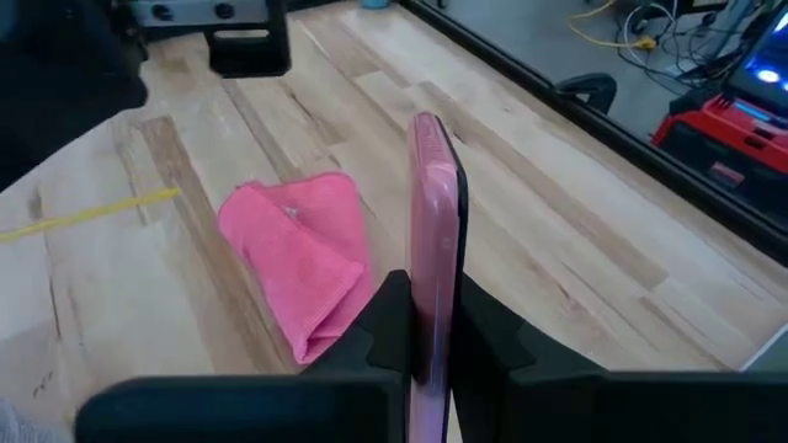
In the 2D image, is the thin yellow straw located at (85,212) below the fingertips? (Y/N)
N.

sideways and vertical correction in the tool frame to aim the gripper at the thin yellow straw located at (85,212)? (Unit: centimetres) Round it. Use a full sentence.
The sideways and vertical offset from the gripper's axis to the thin yellow straw located at (85,212) is 29 centimetres to the left and 6 centimetres down.

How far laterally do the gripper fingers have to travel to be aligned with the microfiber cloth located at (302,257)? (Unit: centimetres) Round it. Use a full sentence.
I need to move sideways to line up with the microfiber cloth located at (302,257), and the move is 8 centimetres to the left.

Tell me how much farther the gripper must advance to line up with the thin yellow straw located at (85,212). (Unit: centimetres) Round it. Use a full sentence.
Only counting the approach direction, the thin yellow straw located at (85,212) is forward of the fingertip plane by 25 centimetres.

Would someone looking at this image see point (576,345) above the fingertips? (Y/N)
N.

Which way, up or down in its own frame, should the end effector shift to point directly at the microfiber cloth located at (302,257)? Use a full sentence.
For pointing at the microfiber cloth located at (302,257), the required vertical shift in the gripper frame is down.

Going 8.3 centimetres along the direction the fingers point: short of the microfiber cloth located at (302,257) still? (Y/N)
Y

